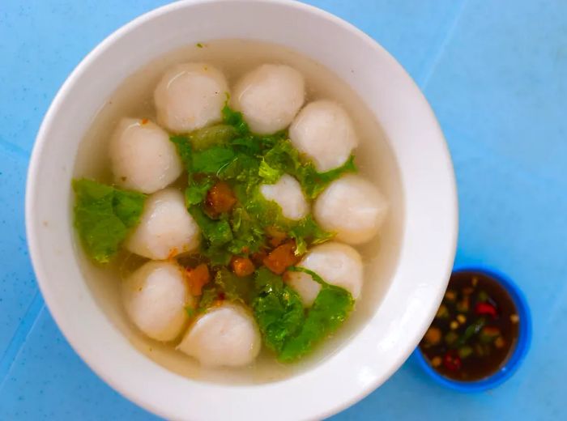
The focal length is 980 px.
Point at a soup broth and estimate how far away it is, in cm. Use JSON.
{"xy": [366, 163], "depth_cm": 46.0}
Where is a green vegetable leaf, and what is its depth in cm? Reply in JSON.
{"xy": [300, 168], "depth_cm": 44.0}
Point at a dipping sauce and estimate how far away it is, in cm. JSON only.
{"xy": [471, 328], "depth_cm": 49.6}
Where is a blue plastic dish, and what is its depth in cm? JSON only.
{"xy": [510, 361], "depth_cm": 48.7}
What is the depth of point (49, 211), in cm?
38.9
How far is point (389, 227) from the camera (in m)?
0.452
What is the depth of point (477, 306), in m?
0.499
